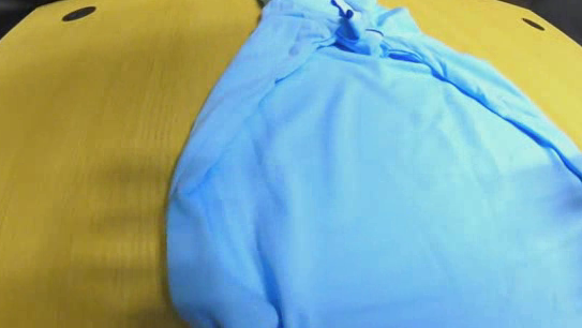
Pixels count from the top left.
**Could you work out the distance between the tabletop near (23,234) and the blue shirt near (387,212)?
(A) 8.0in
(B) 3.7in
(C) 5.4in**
(A)

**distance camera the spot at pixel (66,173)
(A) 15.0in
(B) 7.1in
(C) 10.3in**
(B)

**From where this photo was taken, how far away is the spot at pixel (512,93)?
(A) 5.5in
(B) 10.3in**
(B)

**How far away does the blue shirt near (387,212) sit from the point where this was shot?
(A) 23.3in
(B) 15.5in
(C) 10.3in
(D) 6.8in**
(D)

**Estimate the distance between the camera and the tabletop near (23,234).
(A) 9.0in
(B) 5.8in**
(B)

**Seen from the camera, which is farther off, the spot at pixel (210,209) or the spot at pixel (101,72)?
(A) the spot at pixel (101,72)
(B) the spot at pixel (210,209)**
(A)

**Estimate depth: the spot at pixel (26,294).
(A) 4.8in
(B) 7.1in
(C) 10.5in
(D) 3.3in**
(A)

